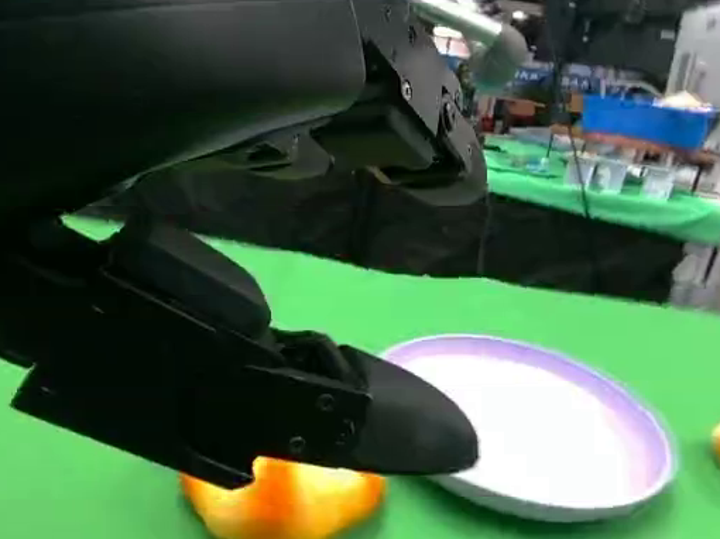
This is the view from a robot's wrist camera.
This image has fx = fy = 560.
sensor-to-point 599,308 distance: 64.7 centimetres
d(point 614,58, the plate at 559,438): 228.7 centimetres
